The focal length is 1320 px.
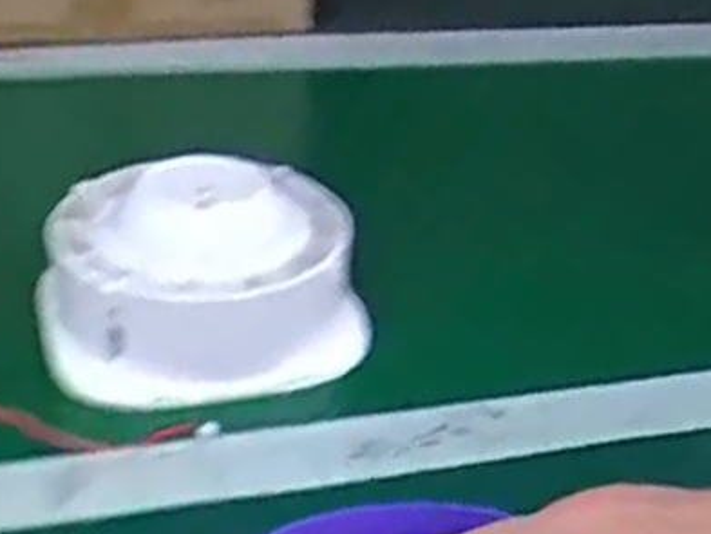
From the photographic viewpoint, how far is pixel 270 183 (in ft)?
2.041

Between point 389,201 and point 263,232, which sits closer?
point 263,232

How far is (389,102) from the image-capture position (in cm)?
96.4

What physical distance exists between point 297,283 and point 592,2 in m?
0.993

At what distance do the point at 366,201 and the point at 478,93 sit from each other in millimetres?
134

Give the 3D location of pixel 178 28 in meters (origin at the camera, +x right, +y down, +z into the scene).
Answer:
(-0.120, -0.163, 0.916)

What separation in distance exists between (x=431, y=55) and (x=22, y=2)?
10.82 inches

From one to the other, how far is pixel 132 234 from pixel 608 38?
0.497 m

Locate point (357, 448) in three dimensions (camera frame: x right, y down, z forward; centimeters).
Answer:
(0.1, 7.1, 52.5)

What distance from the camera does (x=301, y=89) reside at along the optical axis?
928 mm

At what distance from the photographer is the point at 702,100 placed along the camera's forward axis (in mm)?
978

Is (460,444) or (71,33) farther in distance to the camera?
(71,33)

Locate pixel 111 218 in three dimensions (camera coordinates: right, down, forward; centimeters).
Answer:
(-10.7, -2.2, 59.6)

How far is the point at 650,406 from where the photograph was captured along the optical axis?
1.861 feet

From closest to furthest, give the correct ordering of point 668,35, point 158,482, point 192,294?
1. point 158,482
2. point 192,294
3. point 668,35

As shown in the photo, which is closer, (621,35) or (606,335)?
(621,35)

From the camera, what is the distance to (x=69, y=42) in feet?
2.883

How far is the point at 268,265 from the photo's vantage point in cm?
59.5

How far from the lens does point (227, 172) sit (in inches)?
24.14

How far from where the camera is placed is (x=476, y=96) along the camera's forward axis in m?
0.961

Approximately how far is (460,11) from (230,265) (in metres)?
0.823

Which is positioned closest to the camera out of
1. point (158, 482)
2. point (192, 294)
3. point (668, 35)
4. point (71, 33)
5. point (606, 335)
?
point (158, 482)

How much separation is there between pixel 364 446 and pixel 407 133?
0.486 meters
